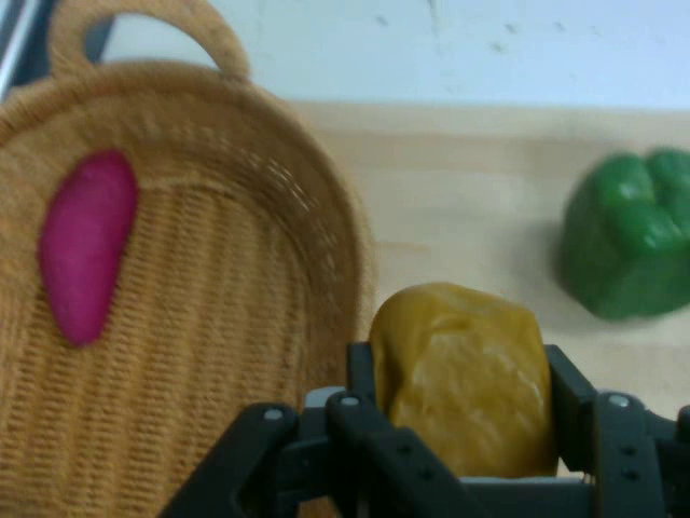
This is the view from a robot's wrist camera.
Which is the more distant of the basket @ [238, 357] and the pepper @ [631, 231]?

The basket.

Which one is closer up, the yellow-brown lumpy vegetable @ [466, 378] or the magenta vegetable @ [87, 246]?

The yellow-brown lumpy vegetable.

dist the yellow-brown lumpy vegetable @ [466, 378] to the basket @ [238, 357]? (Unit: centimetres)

Around 24.2 centimetres.

